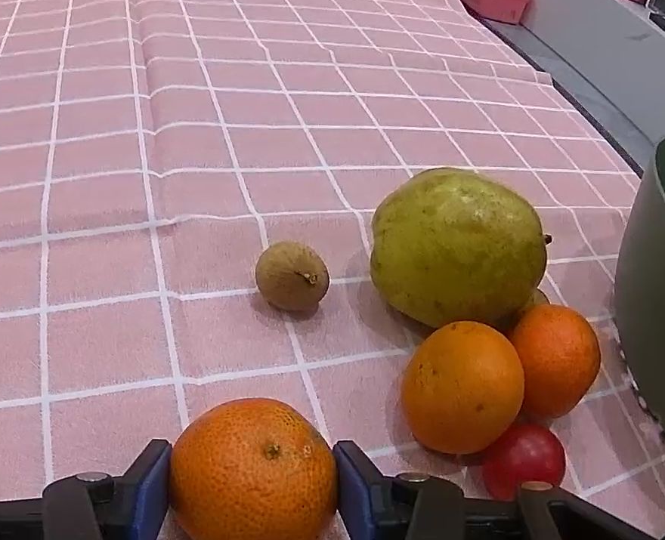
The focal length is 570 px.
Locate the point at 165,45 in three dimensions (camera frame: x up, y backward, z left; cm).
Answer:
(15.9, -35.9, 11.1)

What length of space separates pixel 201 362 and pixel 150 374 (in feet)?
0.06

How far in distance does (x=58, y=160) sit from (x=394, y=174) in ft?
0.58

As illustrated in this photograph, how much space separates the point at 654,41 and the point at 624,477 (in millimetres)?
1668

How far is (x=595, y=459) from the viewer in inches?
8.20

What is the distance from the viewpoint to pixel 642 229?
0.22 metres

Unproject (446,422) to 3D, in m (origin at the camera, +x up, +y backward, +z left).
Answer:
(-0.049, -0.176, -0.038)

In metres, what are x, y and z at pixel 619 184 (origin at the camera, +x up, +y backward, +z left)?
(0.065, -0.369, -0.209)

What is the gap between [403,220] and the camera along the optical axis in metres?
0.21

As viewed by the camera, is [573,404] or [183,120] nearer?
[573,404]

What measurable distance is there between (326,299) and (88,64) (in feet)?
0.77

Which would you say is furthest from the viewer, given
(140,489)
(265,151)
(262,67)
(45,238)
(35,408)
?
(262,67)

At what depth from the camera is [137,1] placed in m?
0.41

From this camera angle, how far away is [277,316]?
221 millimetres

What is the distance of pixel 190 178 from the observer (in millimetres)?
266

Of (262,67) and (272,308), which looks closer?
(272,308)

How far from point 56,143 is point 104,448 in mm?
177

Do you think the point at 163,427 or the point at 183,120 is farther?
the point at 183,120

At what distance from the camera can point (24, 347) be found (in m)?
0.18

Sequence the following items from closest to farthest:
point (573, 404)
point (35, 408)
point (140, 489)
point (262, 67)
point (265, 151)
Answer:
1. point (140, 489)
2. point (35, 408)
3. point (573, 404)
4. point (265, 151)
5. point (262, 67)

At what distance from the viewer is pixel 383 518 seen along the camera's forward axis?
10.2 centimetres

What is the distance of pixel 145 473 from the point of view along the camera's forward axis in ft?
0.38

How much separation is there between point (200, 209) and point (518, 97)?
29.3cm
